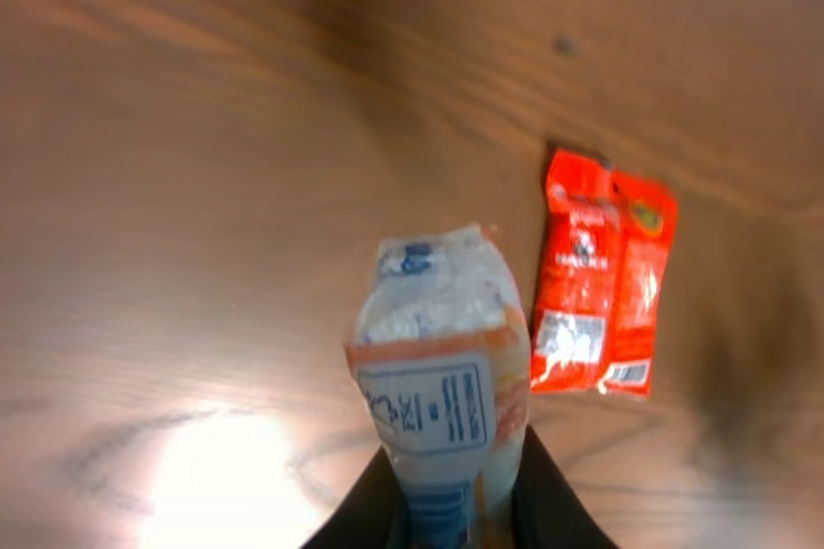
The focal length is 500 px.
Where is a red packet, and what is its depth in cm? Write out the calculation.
Location: (612, 208)
Endpoints: (595, 387), (613, 169)
Apparent span = sqrt((613 - 595)^2 + (387 - 169)^2) = 219 px
True span ≈ 15.2 cm
Depth = focal length * true span / apparent span = 500 * 15.2 / 219 = 34.7 cm
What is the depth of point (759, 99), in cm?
40.7
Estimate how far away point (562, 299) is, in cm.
32.3
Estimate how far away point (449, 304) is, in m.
0.06
